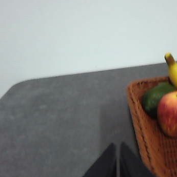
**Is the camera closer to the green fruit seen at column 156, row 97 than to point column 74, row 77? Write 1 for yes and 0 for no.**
1

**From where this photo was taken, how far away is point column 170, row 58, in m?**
0.411m.

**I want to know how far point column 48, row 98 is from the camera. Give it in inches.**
24.0in.

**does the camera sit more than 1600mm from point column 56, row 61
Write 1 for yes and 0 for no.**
0

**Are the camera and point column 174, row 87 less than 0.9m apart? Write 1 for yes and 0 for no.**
1

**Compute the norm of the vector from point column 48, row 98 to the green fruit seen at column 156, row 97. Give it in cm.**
30.4cm.

